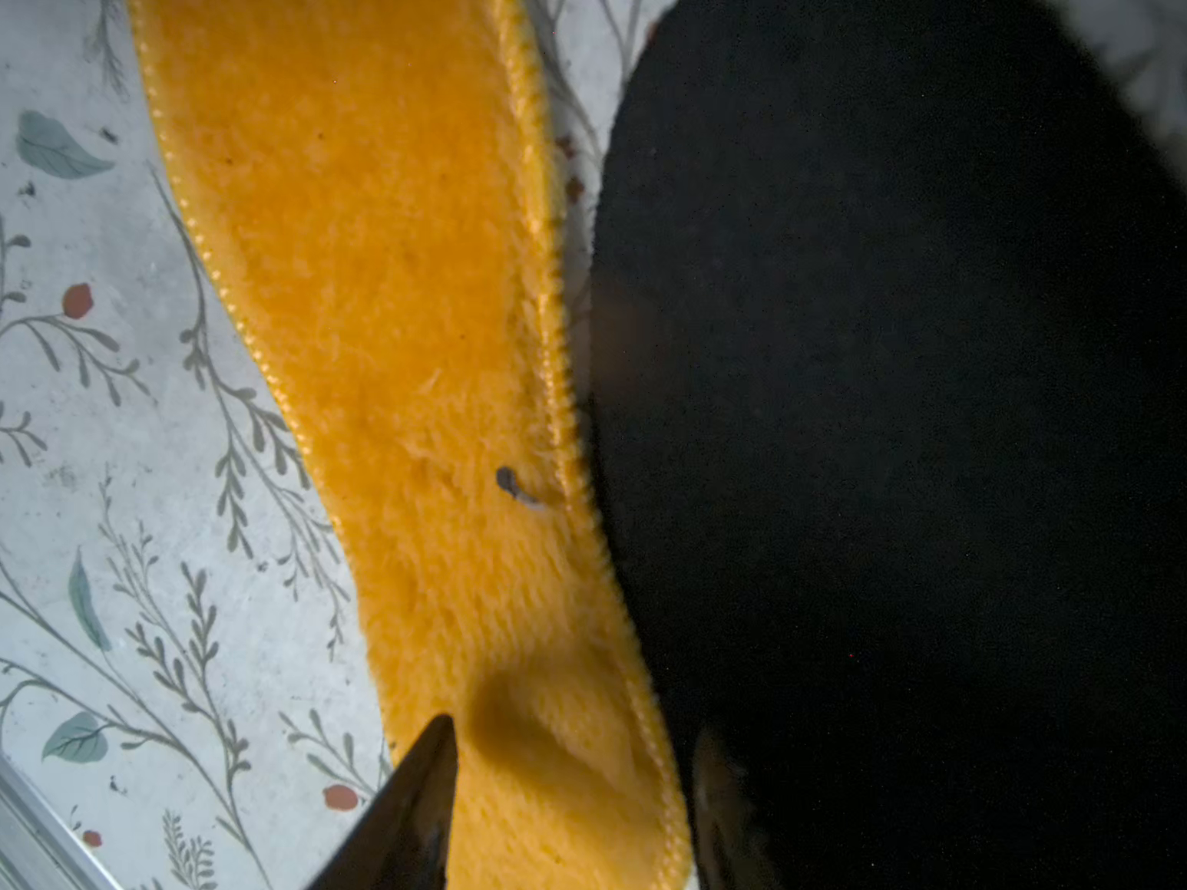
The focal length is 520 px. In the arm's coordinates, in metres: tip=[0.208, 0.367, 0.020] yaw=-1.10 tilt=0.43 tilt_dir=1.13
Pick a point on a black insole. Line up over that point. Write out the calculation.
Black insole: at (957, 481)
Going straight down, the gripper lands at: (587, 732)
Gap right in the picture ≈ 0.056 m
Gap up in the picture ≈ 0.049 m
Picture right, in the arm's axes = (cos(yaw), sin(yaw)) = (cos(-1.10), sin(-1.10)) = (0.454, -0.891)
Picture up, in the arm's axes = (-sin(yaw), cos(yaw)) = (0.891, 0.454)
Move = gap right × picture right + gap up × picture up = 0.056 × (0.454, -0.891) + 0.049 × (0.891, 0.454) = (0.069, -0.028) m
Goal = tip + move = (0.208, 0.367) + (0.069, -0.028) = (0.277, 0.339) m
Distance to move = √(0.069² + (-0.028)²) = 0.074 m
Already lined up (within 0.02 m)? 0.074 ≥ 0.02, so no
